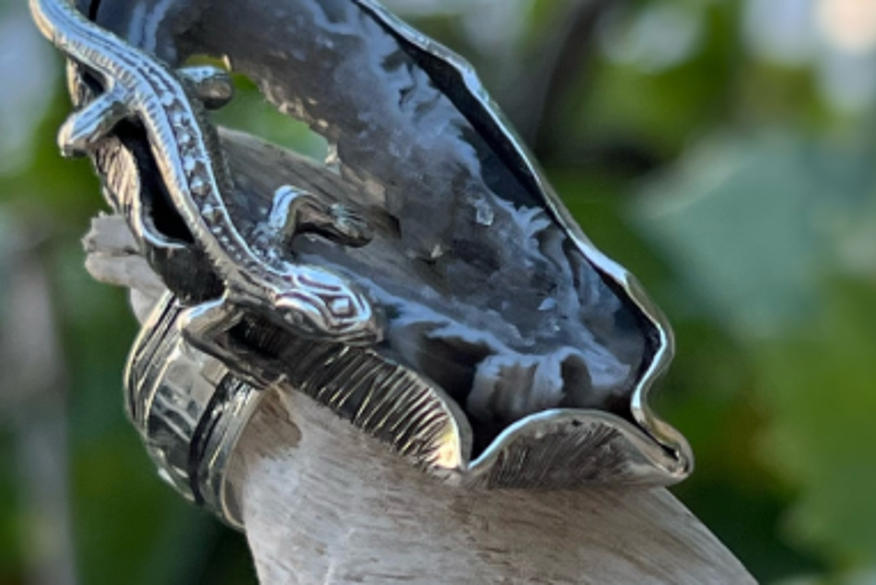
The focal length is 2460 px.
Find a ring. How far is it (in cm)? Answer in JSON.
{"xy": [340, 237], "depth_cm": 13.4}
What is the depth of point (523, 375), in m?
0.129
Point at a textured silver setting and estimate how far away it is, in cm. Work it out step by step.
Position in the image: (294, 297)
Edges: (33, 8), (675, 480)
Span in the image = sqrt((675 - 33)^2 + (480 - 8)^2) = 797 px
Actual span ≈ 4.3 cm
Distance from the camera = focal length * actual span / span in the image = 2460 * 4.3 / 797 = 13.3 cm
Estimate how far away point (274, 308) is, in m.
0.128
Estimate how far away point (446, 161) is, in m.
0.138
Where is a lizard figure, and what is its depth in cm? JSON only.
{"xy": [202, 170], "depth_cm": 13.0}
